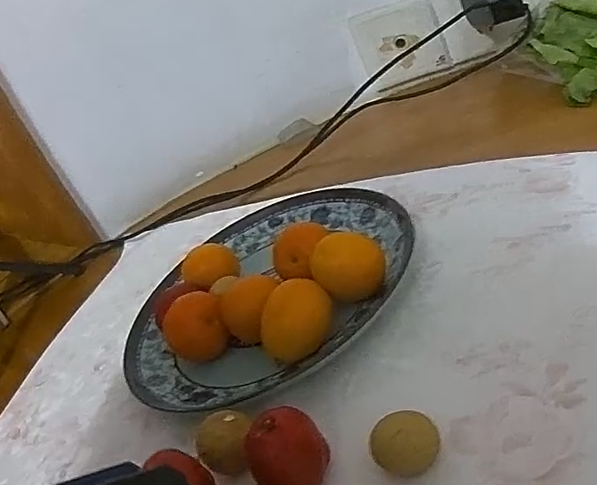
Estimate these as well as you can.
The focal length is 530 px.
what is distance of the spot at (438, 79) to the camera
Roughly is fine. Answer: 54 centimetres.
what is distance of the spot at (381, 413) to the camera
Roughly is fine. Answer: 20 centimetres.
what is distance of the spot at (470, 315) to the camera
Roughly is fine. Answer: 22 centimetres.
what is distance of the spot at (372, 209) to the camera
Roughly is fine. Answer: 31 centimetres.
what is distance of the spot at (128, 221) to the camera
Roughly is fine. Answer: 58 centimetres.
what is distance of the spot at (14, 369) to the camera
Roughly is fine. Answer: 44 centimetres.
